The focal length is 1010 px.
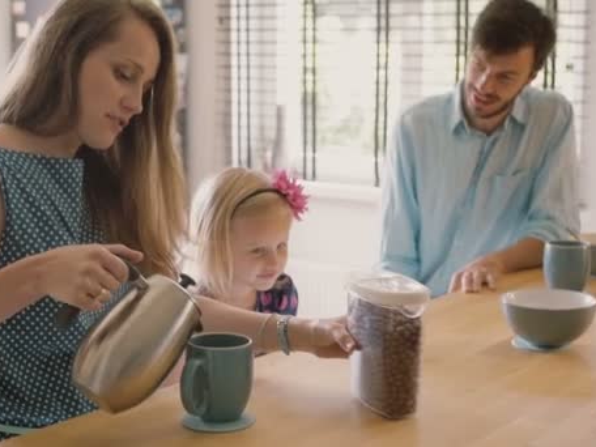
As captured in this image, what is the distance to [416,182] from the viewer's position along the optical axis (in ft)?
8.26

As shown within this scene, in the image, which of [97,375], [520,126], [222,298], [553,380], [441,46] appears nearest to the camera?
[97,375]

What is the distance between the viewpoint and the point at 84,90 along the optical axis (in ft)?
4.77

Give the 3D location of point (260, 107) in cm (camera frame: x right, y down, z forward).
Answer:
(-15, -48, 417)

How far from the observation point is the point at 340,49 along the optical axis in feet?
13.0

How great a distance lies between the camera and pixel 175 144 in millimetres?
1696

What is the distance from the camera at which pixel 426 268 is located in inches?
99.6

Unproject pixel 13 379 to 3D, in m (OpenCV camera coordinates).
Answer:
(-0.41, 0.23, 1.46)

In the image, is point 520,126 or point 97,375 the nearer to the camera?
point 97,375

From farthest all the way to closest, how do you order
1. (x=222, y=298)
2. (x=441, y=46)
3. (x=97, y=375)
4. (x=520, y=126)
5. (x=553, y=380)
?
(x=441, y=46) > (x=520, y=126) > (x=222, y=298) > (x=553, y=380) > (x=97, y=375)

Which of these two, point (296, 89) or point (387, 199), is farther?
point (296, 89)

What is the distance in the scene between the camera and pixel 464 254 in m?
2.47

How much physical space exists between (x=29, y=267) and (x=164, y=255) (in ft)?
1.51

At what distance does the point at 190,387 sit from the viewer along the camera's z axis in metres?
1.20

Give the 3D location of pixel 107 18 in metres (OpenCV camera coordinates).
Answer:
(-0.27, -0.30, 1.46)

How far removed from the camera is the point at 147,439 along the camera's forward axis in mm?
1167

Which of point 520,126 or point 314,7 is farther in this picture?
point 314,7

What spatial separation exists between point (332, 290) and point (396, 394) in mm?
2649

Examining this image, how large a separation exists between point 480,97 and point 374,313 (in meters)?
1.22

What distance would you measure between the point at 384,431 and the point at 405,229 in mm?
1315

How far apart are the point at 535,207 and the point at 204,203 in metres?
0.83

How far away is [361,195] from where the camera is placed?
382 cm

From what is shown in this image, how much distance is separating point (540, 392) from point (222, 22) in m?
3.02
